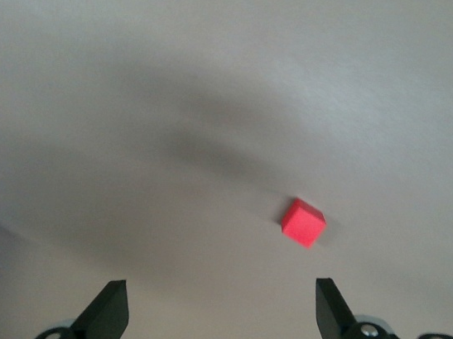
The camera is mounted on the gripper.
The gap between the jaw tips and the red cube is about 19.8 centimetres.
